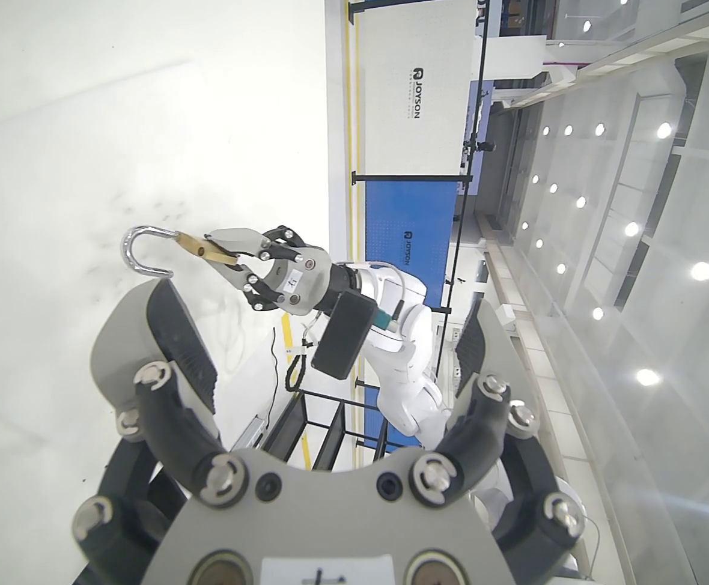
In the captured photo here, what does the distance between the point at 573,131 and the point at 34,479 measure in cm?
1070.1

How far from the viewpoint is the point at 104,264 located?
0.681 feet

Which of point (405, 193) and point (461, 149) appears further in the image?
point (405, 193)

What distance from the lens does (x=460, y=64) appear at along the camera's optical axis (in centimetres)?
222.4

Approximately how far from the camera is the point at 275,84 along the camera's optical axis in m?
0.387

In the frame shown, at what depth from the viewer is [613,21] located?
613.6 cm

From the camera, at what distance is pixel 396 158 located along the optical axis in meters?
2.767

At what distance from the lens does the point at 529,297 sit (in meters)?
8.405

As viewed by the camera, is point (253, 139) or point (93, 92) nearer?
point (93, 92)

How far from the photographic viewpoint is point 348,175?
2.833 metres

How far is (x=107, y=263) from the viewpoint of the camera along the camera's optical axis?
0.689ft

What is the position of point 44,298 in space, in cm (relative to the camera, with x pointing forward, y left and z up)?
(17.1, 20.9, -0.5)

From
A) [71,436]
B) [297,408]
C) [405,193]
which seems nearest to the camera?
[71,436]

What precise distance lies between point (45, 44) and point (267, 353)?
176.7 centimetres

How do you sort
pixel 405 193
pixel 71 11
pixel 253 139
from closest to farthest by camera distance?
1. pixel 71 11
2. pixel 253 139
3. pixel 405 193

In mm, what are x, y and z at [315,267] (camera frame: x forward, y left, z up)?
(291, 40, 25)

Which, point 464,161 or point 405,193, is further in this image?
point 405,193

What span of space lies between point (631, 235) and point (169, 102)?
9.079m

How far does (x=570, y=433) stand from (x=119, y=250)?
8.847 meters

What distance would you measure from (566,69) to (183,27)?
11.290 meters

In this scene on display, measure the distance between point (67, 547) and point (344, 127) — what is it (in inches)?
113.90

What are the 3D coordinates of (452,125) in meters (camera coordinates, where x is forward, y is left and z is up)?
(2.476, -0.848, 1.450)

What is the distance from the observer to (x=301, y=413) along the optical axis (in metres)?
2.329
